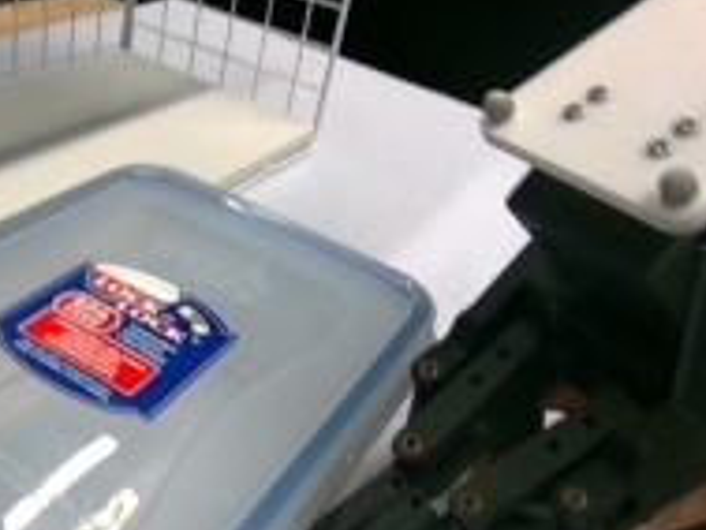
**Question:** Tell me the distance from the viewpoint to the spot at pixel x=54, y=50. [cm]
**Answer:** 51.9

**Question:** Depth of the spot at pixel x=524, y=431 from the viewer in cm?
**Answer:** 23.5

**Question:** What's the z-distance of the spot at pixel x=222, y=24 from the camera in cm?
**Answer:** 66.7

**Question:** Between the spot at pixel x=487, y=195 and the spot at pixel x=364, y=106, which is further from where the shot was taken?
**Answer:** spot at pixel x=364, y=106

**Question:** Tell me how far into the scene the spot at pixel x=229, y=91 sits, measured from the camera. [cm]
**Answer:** 52.3

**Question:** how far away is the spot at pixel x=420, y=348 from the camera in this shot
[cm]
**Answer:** 25.1

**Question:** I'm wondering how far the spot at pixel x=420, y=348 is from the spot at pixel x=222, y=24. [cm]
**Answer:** 49.2

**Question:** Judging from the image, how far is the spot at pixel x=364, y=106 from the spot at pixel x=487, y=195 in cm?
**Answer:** 13.3

